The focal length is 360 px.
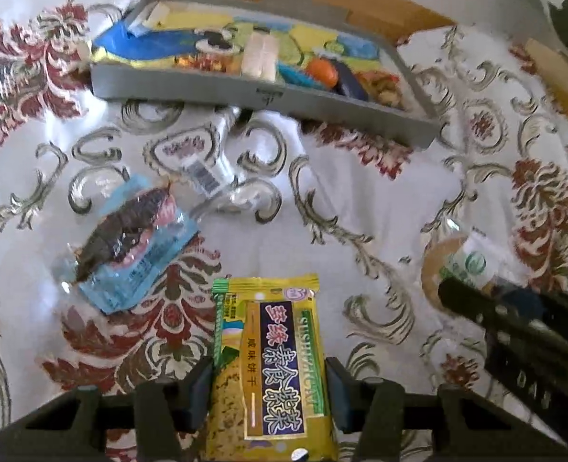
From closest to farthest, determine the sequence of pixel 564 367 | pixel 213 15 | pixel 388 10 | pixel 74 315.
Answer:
pixel 564 367 → pixel 74 315 → pixel 213 15 → pixel 388 10

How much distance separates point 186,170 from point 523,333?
0.23 meters

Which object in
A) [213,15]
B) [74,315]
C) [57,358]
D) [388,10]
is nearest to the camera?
[57,358]

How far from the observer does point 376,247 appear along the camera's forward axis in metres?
0.29

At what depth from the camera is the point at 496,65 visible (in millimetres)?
383

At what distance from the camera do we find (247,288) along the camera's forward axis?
174mm

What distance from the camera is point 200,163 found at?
252mm

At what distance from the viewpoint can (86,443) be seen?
5.7 cm

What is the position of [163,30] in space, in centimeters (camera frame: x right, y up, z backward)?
(-15.0, 26.6, -39.1)

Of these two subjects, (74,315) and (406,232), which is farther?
(406,232)

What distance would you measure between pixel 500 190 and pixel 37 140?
44.3 cm

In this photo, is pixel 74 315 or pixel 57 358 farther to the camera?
pixel 74 315

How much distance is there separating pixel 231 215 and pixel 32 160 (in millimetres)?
165

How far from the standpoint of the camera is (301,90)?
30.3 centimetres

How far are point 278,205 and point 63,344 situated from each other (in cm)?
18.5

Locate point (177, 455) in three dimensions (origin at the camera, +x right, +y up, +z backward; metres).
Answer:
(-0.021, -0.043, -0.056)

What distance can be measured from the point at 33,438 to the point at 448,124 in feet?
1.44

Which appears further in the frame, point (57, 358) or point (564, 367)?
point (57, 358)

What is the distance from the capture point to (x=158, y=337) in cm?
20.3

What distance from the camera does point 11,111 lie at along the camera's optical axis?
0.751ft

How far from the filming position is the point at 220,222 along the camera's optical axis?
0.27 meters

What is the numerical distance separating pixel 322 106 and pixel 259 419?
280 millimetres

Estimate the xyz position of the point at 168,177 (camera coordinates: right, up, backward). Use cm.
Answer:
(-8.2, 3.9, -24.3)
